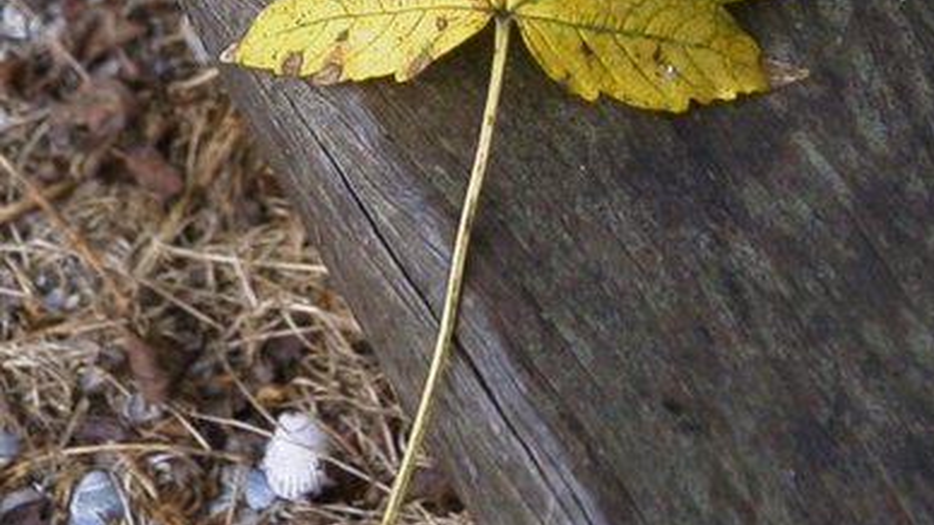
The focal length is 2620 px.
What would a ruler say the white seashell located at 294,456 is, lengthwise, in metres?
0.024 m.

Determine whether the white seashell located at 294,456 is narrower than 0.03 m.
Yes.

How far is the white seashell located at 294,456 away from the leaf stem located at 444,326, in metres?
0.238 m.

